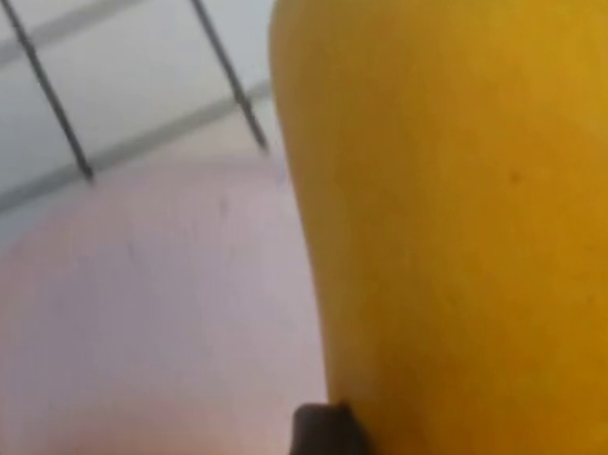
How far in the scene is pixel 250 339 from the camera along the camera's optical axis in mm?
256

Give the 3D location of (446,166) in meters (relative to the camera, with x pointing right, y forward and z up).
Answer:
(0.014, 0.095, 0.006)

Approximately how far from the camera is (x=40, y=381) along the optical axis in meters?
0.266

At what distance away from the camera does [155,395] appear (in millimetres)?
261

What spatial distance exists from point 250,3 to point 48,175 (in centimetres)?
7.3

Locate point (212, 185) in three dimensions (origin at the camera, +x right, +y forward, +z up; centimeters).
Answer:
(-2.4, 25.2, 1.1)

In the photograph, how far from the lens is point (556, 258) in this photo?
0.285 ft

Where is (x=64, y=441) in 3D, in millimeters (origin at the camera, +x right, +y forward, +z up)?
(-67, 266, -60)

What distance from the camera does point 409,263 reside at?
0.096 metres

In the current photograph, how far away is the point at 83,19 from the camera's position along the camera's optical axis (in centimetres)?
26.5

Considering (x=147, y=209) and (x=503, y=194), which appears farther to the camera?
(x=147, y=209)

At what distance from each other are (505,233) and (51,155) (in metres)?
0.200

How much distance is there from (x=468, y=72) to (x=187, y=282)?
0.172m

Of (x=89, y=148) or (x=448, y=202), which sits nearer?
(x=448, y=202)

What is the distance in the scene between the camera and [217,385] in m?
0.259

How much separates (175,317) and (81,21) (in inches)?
3.35

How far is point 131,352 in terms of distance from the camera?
0.262 meters

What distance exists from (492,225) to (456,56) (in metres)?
0.018

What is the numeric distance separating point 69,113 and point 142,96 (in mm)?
22

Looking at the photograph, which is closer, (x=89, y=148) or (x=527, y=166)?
(x=527, y=166)

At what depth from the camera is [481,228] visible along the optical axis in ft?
0.299
